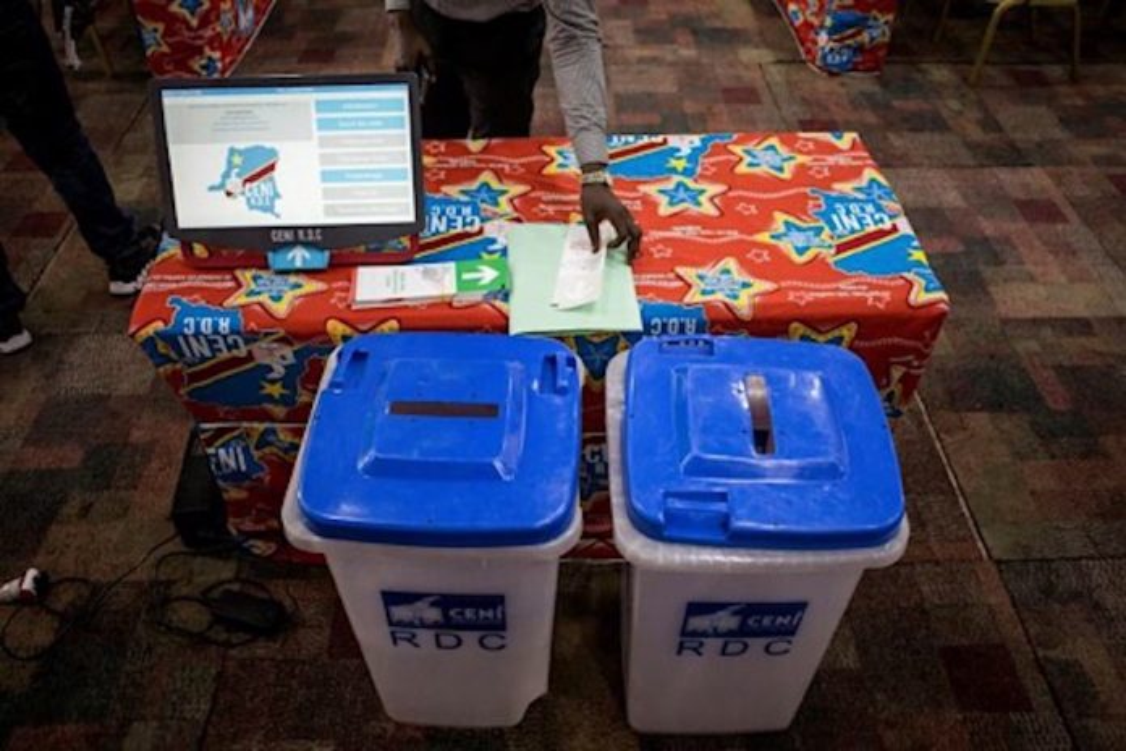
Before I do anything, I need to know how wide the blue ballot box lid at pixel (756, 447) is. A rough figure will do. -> Roughly 0.4 m
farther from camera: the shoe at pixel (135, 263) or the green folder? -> The shoe
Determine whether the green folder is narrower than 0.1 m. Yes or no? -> No
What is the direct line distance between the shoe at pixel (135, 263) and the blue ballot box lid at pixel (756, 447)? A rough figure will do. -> Roughly 1.9 m
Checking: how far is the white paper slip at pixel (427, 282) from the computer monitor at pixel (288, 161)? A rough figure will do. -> Roughly 0.3 m
